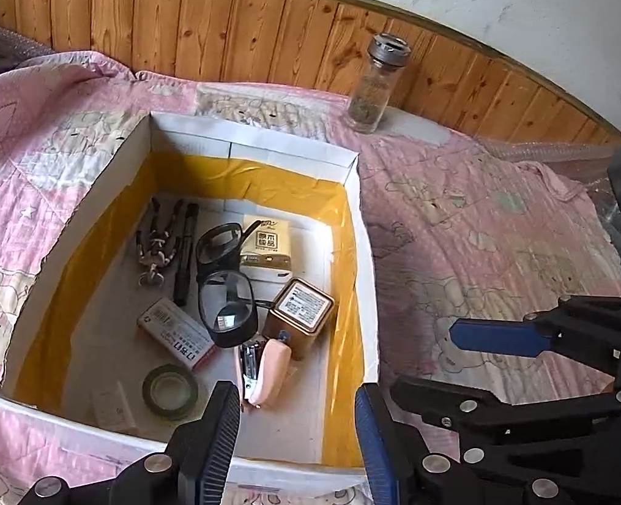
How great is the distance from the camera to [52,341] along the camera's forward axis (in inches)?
8.20

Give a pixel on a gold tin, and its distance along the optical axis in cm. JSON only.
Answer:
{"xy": [300, 314], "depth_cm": 29.6}

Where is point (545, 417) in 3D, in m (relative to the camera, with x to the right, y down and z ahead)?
(0.090, 0.059, 0.112)

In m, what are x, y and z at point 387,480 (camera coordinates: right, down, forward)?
(0.018, 0.050, 0.071)

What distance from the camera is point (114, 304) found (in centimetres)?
30.5

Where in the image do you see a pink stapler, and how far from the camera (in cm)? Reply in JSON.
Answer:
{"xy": [269, 373], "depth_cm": 27.5}

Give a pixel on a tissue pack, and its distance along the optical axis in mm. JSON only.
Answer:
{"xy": [267, 244], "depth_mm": 367}

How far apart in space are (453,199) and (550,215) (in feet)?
0.888

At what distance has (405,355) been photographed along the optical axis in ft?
1.153

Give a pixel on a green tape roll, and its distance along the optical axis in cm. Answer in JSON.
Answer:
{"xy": [169, 388], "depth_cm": 27.3}

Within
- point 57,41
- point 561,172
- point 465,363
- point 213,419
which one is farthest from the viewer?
point 561,172

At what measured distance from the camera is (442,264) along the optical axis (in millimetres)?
454

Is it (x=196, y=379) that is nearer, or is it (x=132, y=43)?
(x=196, y=379)

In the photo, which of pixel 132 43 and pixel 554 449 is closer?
pixel 554 449

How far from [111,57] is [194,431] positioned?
712 mm

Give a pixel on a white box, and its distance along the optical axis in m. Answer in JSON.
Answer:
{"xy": [260, 143], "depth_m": 0.348}

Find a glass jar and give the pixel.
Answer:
[373,85]

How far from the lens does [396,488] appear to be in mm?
67

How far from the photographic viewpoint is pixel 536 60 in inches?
22.80

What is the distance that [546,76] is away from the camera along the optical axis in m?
0.602

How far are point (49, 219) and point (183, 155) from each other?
0.173m

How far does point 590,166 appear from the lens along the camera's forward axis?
0.723m

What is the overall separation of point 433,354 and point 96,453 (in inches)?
12.59
